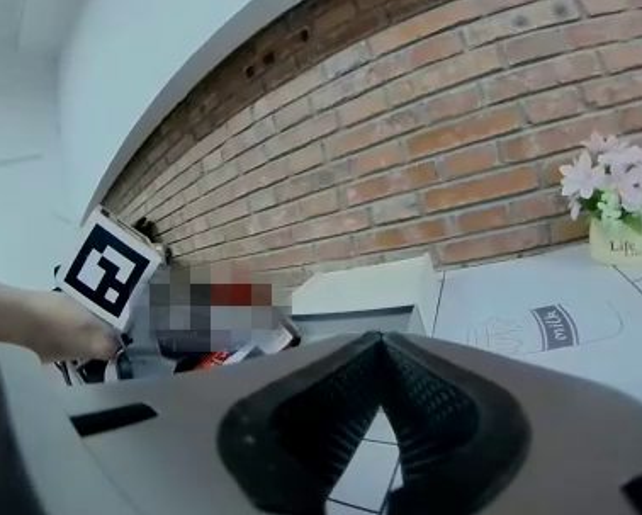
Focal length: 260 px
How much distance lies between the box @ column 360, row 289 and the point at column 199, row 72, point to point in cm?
about 73 centimetres
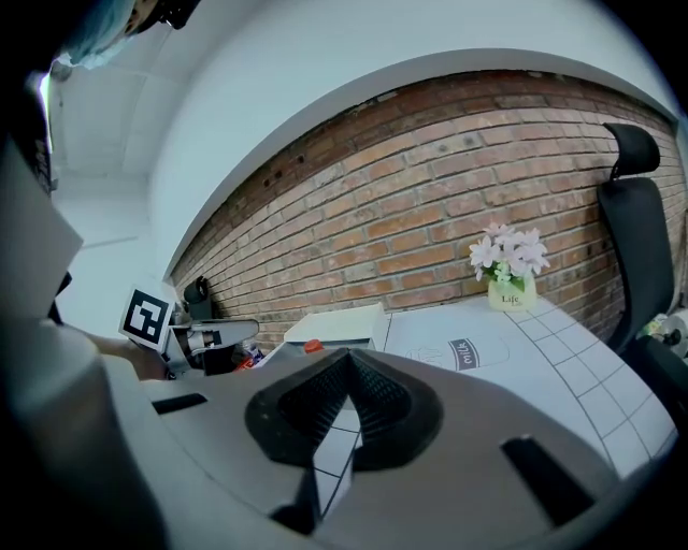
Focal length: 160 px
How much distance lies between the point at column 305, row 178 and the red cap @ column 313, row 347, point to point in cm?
about 55 centimetres
